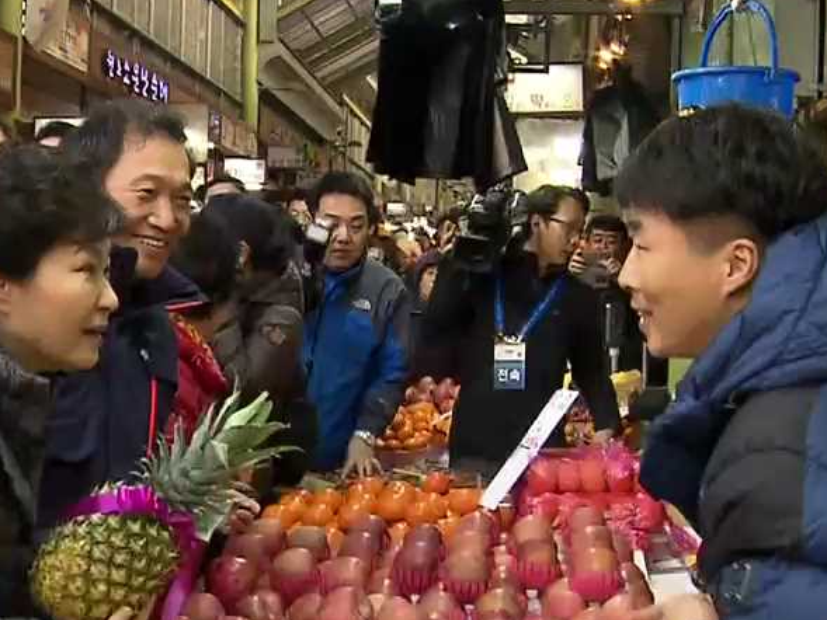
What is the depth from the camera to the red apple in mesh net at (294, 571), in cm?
275.6
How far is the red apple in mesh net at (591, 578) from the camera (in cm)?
279.3
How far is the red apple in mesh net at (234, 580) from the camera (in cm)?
269.4
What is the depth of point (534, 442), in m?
3.33
